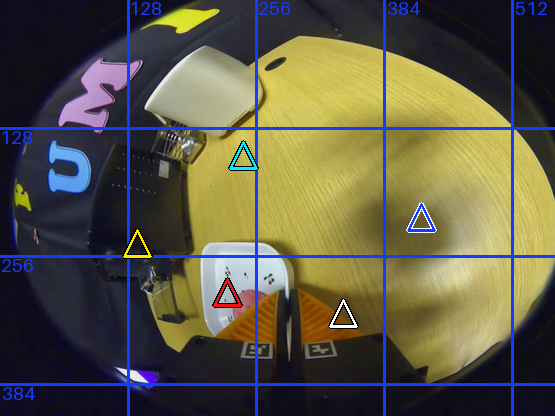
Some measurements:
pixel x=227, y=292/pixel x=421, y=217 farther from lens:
Pixel x=227, y=292.
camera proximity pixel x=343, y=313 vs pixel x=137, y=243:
Pixel x=343, y=313.
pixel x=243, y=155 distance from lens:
267 millimeters.
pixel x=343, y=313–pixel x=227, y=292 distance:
148 millimeters.
